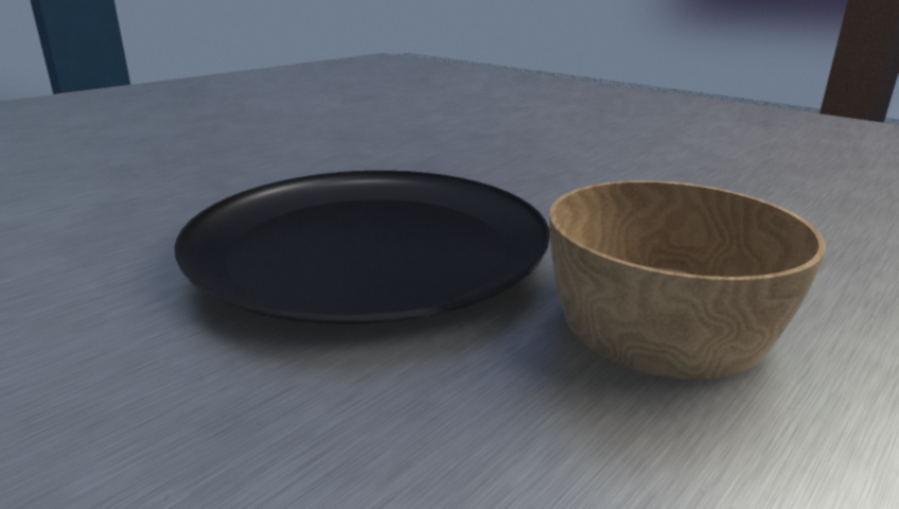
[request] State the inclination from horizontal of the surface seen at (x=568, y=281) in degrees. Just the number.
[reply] 79
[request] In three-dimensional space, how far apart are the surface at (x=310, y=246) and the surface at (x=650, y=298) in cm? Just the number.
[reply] 24.5
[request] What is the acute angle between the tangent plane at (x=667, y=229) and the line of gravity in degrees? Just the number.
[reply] 12
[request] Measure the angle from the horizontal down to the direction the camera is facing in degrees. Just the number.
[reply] 25
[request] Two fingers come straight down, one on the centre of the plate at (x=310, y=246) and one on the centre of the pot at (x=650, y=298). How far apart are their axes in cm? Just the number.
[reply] 20.0
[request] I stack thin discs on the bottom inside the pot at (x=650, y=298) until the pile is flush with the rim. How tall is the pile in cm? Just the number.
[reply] 5.2
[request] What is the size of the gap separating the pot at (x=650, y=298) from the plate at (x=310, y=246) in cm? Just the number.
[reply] 1.6
